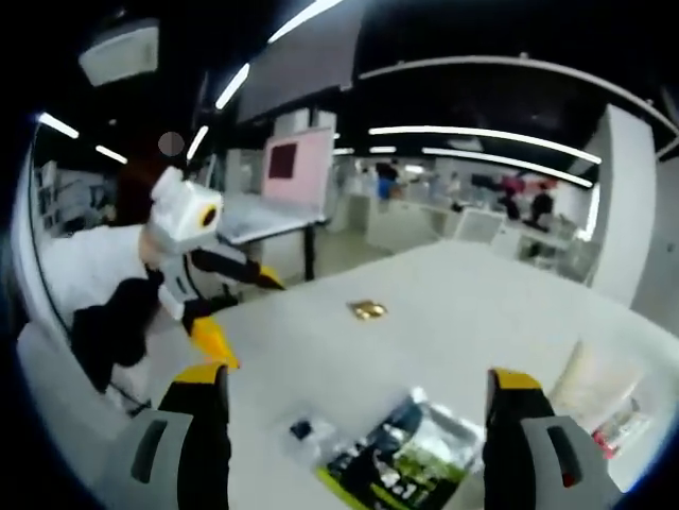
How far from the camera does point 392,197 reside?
9.339ft

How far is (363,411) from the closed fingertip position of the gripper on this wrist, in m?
0.14

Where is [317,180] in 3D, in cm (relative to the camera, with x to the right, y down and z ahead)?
(-9.2, -21.7, 54.3)

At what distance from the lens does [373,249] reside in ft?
10.29

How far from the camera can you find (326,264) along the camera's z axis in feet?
8.36

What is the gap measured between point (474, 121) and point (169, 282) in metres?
4.05

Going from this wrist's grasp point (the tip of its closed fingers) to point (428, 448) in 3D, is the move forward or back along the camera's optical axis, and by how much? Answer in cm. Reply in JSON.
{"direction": "forward", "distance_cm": 3.7}

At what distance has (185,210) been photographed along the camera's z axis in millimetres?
162

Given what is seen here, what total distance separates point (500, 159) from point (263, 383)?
421.6cm

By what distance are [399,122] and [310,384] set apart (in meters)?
4.17

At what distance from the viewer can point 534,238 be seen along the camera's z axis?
5.684ft

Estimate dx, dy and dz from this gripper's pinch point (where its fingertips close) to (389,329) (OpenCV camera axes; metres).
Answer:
(0.051, 0.056, 0.243)

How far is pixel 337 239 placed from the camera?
3.50 m

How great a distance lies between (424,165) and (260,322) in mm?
3968

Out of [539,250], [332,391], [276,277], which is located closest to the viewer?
[332,391]

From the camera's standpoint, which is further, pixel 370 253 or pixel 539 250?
pixel 370 253

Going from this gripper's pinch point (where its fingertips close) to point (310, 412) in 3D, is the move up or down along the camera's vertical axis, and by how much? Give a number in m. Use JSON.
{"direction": "down", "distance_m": 0.111}

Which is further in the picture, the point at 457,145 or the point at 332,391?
the point at 457,145

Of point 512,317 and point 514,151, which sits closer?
point 512,317

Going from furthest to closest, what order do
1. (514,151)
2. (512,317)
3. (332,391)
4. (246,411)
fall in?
1. (514,151)
2. (512,317)
3. (332,391)
4. (246,411)

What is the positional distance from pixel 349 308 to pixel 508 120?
13.189ft

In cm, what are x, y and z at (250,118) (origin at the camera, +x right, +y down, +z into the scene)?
(-33.8, -48.2, 56.8)

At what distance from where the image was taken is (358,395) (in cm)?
24.1

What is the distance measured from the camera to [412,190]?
9.859 ft

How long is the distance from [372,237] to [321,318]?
2.73 m

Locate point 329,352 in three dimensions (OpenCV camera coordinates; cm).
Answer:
(-3.5, 12.8, 31.2)

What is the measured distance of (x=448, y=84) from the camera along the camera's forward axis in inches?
89.38
